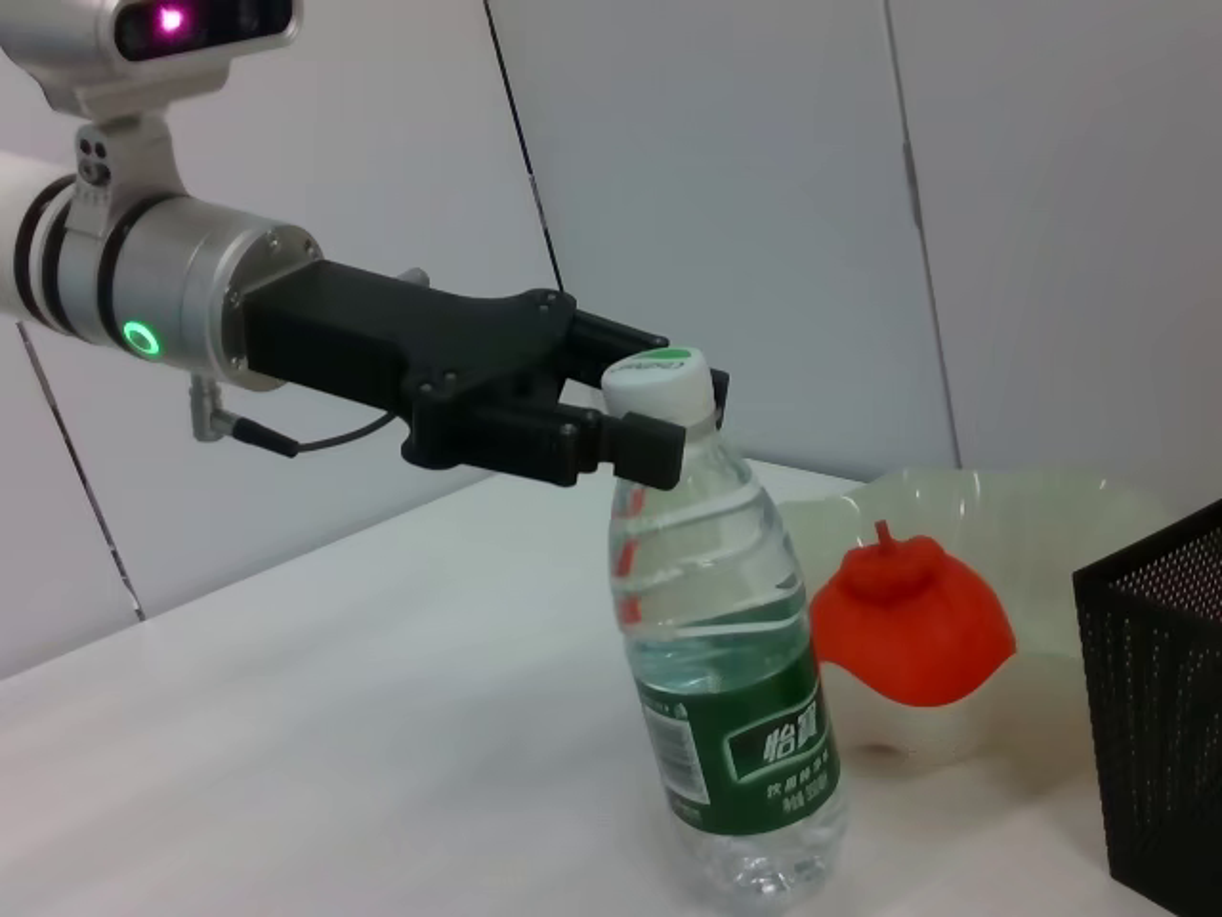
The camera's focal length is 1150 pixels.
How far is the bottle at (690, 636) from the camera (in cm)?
37.7
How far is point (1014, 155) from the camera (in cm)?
58.9
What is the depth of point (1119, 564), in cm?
35.3
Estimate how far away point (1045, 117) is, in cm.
56.7
